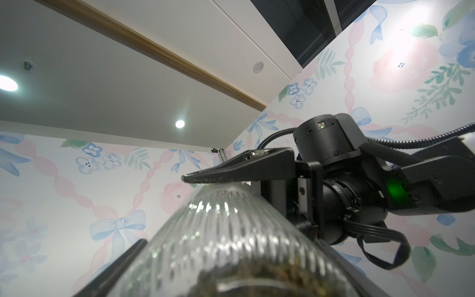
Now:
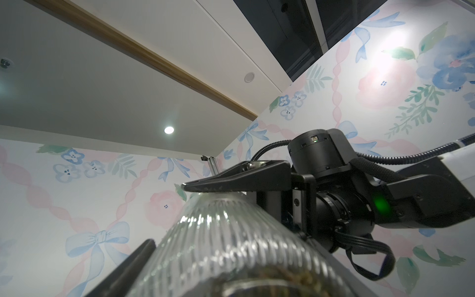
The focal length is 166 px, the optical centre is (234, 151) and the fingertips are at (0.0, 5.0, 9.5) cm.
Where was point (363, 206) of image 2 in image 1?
[375, 193]
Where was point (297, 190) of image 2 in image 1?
[303, 178]
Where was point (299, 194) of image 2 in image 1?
[305, 183]
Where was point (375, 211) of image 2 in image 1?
[388, 197]
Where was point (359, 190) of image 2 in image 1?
[370, 176]
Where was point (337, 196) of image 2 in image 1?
[346, 183]
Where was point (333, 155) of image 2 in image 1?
[341, 140]
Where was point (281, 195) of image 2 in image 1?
[286, 184]
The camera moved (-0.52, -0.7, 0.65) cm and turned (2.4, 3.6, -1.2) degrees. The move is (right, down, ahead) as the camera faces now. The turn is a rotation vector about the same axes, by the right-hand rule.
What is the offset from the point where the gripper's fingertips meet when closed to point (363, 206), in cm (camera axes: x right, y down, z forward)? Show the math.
Same point in image 1: (375, 193)
Lens distortion: small
Without the rotation = (375, 193) rotated by (-2.4, -3.6, 1.2) degrees = (358, 201)
Parallax in x = 358 − 363 = -5 px, too small to triangulate
Depth ≈ 17.3 cm
Right of the camera ≈ 13.5 cm
Down from the camera ≈ 5.4 cm
Offset = (right, down, depth) − fingertips = (13.5, 5.4, 17.3) − (0.0, 5.0, 9.5) = (13.5, 0.4, 7.8) cm
Would closing now pinch that exact spot? no
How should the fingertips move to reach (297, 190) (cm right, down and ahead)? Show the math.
Same point in image 1: (303, 178)
Lens distortion: small, but non-square pixels can throw off triangulation
Depth ≈ 13.9 cm
Right of the camera ≈ 5.3 cm
Down from the camera ≈ 3.1 cm
Offset = (right, down, depth) − fingertips = (5.3, 3.1, 13.9) − (0.0, 5.0, 9.5) = (5.3, -1.9, 4.4) cm
Would closing now pinch that exact spot? no
